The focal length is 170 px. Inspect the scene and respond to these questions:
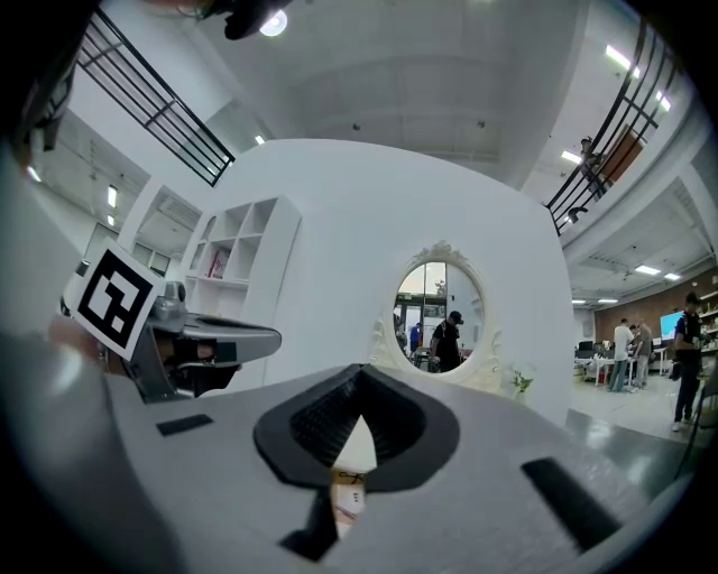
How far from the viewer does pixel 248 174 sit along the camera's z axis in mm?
1816

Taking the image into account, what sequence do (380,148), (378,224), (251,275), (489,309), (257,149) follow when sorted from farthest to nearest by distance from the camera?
(257,149) > (380,148) > (378,224) > (251,275) > (489,309)

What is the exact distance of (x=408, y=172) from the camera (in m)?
1.129

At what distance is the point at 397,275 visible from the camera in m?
0.875

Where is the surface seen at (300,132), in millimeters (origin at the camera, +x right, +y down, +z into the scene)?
(-1756, -4350, 3805)

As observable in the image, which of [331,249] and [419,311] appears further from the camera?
[331,249]

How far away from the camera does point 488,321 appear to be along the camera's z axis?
2.248 feet

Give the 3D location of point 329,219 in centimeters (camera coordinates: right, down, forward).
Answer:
(-22.1, -44.7, 115.0)

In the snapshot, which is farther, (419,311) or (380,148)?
(380,148)

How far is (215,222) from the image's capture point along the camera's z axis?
1.169m

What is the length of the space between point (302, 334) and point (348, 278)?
16.97 inches

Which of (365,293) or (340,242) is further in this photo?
(340,242)

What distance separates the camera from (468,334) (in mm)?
733

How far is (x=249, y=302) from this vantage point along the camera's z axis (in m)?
0.836

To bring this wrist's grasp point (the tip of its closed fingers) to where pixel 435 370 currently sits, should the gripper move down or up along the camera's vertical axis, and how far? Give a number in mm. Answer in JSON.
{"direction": "down", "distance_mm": 376}

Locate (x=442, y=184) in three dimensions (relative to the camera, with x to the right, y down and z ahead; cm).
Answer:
(58.3, -69.0, 102.8)

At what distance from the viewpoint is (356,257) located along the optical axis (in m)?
1.002

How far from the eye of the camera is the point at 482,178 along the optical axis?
0.985 meters

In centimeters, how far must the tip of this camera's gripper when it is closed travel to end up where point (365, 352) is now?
78.8

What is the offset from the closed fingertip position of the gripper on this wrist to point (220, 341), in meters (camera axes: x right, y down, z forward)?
(-0.112, -0.002, 0.008)

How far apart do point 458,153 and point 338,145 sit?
14.217 ft

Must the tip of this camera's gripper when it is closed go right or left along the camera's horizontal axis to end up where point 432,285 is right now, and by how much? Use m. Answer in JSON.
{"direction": "right", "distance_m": 0.389}

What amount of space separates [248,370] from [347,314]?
0.677 meters

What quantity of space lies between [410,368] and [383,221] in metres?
0.854

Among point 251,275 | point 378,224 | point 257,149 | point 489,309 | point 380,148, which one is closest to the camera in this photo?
point 489,309

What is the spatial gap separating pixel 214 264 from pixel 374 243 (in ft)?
4.184

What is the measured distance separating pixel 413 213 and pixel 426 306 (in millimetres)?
588
